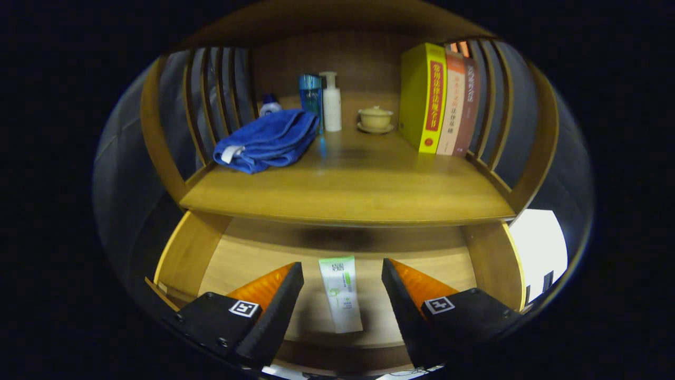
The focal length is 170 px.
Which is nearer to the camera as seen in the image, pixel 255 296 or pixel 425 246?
pixel 255 296

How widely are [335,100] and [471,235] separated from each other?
0.49m

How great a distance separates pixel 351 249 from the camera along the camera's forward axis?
301 millimetres

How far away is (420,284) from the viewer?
0.310ft

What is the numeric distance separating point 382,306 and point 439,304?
0.659ft

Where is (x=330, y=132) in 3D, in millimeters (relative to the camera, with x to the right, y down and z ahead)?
(-32, -206, 447)

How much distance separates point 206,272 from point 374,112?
1.862ft

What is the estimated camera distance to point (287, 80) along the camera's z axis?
1.230 ft

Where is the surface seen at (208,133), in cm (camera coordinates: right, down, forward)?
(-30.1, -16.3, 27.3)

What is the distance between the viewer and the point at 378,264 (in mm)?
274

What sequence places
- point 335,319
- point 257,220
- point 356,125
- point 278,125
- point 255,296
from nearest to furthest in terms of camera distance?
point 255,296 < point 335,319 < point 278,125 < point 257,220 < point 356,125

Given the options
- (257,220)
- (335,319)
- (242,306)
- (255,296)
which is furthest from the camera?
(257,220)

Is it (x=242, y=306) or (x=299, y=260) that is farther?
(x=299, y=260)

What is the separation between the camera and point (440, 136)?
30.6 centimetres

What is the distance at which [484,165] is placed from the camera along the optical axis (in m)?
0.25

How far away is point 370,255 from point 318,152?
0.806 ft

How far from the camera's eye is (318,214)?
0.20 metres

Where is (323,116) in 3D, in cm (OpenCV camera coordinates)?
(-5.0, -25.2, 42.2)

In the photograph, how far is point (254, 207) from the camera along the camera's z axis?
0.21m

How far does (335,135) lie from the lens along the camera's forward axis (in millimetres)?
421

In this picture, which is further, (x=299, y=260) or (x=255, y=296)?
(x=299, y=260)

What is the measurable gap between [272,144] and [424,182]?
0.26 meters

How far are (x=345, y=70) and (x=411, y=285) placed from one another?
1.764 ft
